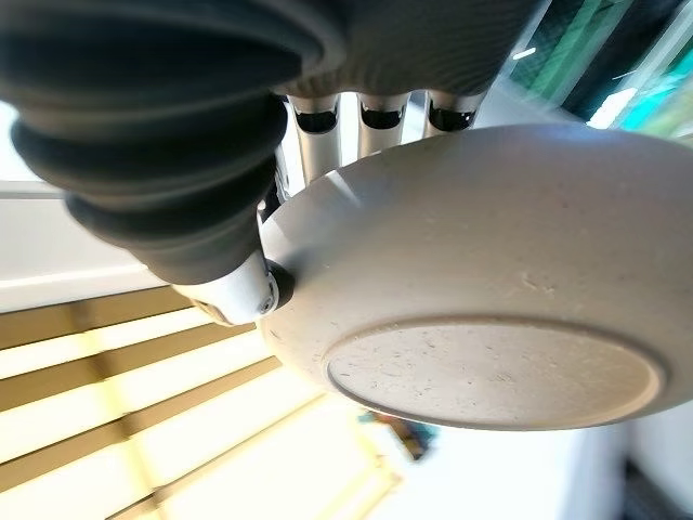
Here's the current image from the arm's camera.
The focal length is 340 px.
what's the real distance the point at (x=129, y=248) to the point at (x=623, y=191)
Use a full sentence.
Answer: The Euclidean distance from the point at (x=129, y=248) to the point at (x=623, y=191) measures 9.8 centimeters.
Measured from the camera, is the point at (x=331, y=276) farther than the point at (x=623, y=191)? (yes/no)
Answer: yes
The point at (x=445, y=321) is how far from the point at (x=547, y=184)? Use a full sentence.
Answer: Going straight from the point at (x=547, y=184) to the point at (x=445, y=321) covers 3.9 centimeters.
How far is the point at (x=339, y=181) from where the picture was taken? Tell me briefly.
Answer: The depth at the point at (x=339, y=181) is 8.9 centimeters.
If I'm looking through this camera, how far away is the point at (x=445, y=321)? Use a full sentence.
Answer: The distance between the lens and the point at (x=445, y=321) is 9.1 centimeters.
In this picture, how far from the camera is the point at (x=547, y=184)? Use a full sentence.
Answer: The camera is separated from the point at (x=547, y=184) by 7.3 centimeters.
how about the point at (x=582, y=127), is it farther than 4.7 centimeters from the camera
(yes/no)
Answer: yes
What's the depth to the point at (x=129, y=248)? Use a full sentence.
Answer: The picture puts the point at (x=129, y=248) at a depth of 6.1 centimeters.
